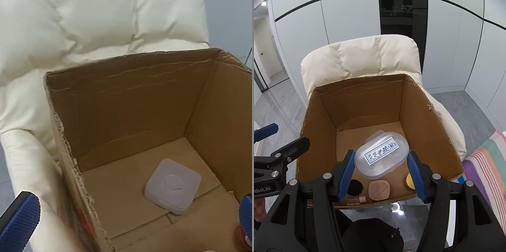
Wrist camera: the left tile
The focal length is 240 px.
[request] Give me the range from the camera to the spot at [44, 169]. Answer in centimeters. Leave out the unit.
[reply] 31.0
[request] Please compute the straight-line distance between the spot at [164, 74] and the white square lidded case @ [173, 185]. Answer in centimeters. Leave out the unit.
[reply] 18.1
[request] Estimate the camera's range to the white square lidded case @ [173, 185]. Answer in centimeters. Leave out the unit.
[reply] 38.5
[request] how far away is the spot at [164, 74] from the camera in this shot
Answer in centimeters. Leave out the unit.
[reply] 34.3
[request] Estimate the camera's range to the spot at [84, 97]. Answer in centimeters. Leave out the unit.
[reply] 30.6
